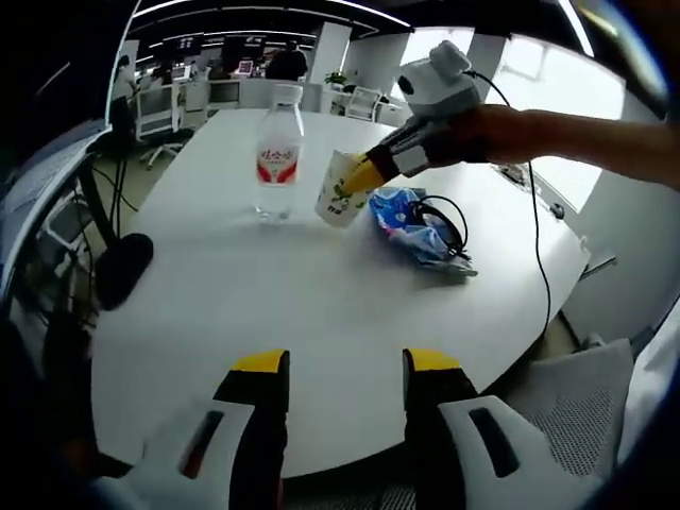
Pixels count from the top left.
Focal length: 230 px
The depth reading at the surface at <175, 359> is 0.132 metres.
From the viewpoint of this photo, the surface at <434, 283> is 0.276 metres away.
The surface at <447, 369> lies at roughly 0.077 metres from the camera.
